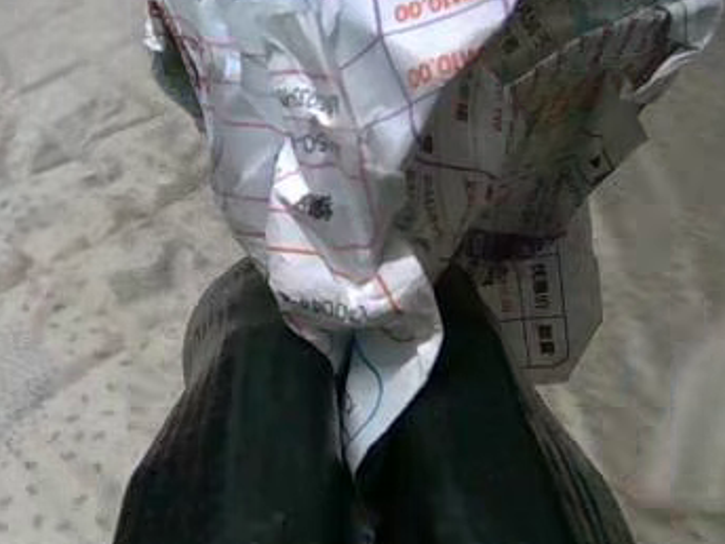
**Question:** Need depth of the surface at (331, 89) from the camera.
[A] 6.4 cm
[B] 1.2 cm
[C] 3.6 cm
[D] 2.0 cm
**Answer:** [A]

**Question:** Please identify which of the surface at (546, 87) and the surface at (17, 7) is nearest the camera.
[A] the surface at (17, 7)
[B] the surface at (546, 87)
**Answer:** [B]

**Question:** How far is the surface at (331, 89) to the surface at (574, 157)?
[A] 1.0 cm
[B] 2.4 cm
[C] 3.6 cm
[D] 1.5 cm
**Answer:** [C]

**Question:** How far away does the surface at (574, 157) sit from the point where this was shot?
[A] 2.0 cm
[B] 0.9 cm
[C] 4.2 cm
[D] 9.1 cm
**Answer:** [D]

